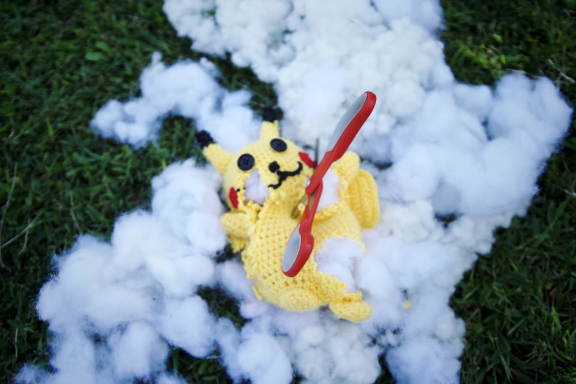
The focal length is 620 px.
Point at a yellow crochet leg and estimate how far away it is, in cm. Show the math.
Pixel: (299, 300)
Edge pixels: (279, 299), (319, 301)
Apparent size = √((319 - 279)² + (301 - 299)²) = 40 px
Actual size ≈ 4.1 cm
Distance = focal length · actual size / apparent size = 620 · 4.1 / 40 = 63.5 cm
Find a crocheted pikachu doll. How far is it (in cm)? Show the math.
Pixel: (274, 221)
Edge pixels: (205, 132), (362, 320)
Apparent size = √((362 - 205)² + (320 - 132)²) = 245 px
Actual size ≈ 25.6 cm
Distance = focal length · actual size / apparent size = 620 · 25.6 / 245 = 64.8 cm
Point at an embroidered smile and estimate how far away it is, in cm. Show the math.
Pixel: (286, 175)
Edge pixels: (268, 186), (301, 165)
Apparent size = √((301 - 268)² + (186 - 165)²) = 39 px
Actual size ≈ 4.0 cm
Distance = focal length · actual size / apparent size = 620 · 4.0 / 39 = 63.6 cm
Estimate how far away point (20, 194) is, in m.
0.743
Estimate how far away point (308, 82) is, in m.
0.759
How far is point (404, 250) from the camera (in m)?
0.671
